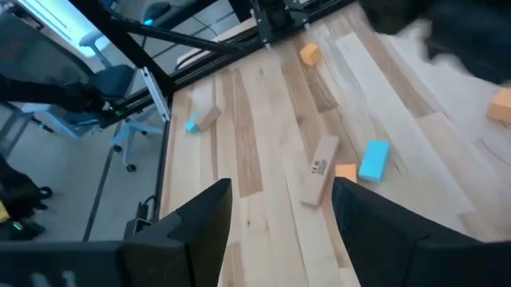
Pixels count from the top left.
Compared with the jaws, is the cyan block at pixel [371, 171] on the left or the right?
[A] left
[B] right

[B] right

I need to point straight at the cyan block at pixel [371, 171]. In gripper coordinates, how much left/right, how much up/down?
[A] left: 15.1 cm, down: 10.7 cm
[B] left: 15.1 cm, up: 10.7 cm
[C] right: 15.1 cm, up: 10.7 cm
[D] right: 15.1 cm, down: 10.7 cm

[D] right: 15.1 cm, down: 10.7 cm

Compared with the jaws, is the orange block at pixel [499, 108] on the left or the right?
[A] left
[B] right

[B] right

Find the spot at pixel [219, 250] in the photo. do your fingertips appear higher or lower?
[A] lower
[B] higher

[B] higher

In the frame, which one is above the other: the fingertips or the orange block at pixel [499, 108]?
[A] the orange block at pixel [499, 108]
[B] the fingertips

[A] the orange block at pixel [499, 108]

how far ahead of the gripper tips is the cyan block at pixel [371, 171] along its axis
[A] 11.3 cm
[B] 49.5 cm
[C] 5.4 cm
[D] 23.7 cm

[D] 23.7 cm

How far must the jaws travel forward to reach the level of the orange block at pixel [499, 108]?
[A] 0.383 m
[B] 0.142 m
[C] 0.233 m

[C] 0.233 m

